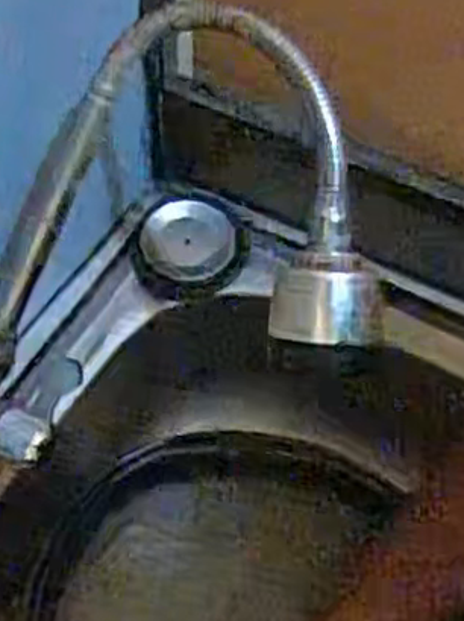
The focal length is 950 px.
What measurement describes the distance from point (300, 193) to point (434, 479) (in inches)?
7.95

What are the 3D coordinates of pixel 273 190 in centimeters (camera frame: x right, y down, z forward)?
(2.8, -8.1, 64.7)

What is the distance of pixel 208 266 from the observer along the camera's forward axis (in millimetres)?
641

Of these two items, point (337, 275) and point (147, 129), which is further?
point (147, 129)

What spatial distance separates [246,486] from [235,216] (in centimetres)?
18.4

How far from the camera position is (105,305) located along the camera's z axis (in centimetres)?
62.5

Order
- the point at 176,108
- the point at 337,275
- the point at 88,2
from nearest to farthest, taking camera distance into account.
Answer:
the point at 337,275 < the point at 88,2 < the point at 176,108

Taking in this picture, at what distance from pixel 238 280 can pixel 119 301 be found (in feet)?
0.267

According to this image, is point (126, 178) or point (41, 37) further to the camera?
point (126, 178)

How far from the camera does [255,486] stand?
578mm

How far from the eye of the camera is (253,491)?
0.577 meters

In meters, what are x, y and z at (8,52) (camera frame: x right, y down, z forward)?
(-0.131, -0.151, 0.540)

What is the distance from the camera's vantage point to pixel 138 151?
0.630 meters

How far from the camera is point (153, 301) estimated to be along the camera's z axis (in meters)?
0.640

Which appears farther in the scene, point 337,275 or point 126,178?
point 126,178

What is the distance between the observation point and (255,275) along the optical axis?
642mm

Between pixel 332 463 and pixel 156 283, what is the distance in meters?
0.165

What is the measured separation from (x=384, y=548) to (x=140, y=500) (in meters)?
0.143

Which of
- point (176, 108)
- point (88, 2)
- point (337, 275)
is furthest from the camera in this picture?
point (176, 108)

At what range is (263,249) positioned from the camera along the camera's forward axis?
2.118 ft

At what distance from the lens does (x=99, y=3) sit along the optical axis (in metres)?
0.544

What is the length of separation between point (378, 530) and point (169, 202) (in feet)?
0.813

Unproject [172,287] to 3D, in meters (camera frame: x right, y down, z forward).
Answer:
(-0.040, -0.015, 0.641)
